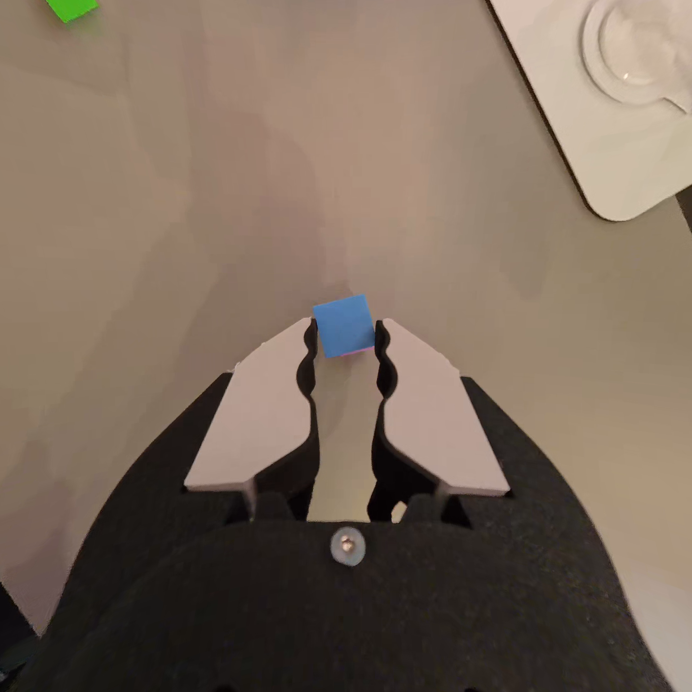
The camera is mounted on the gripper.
Measure how far the surface at 256,177 and the surface at 410,171 are from each other.
[1] 6.8 cm
[2] 18.4 cm
[3] 11.2 cm

[3]

Is the surface at 410,171 at less than 10 cm from the camera?
[1] No
[2] Yes

[1]

The surface at 130,303 further away than the surface at 448,494?
[1] Yes
[2] No

[1]

